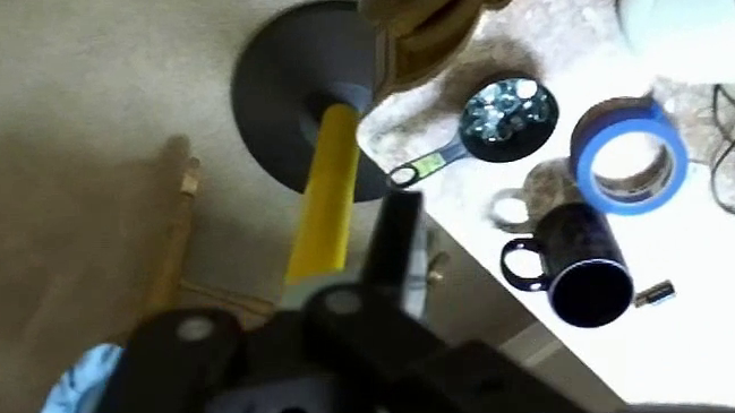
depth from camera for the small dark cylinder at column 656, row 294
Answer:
854 mm.
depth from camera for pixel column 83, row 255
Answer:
1571 mm.
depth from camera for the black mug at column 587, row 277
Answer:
799 mm.
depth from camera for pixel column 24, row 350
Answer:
1691 mm.
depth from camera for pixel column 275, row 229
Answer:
1521 mm.
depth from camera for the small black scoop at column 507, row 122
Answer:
751 mm.
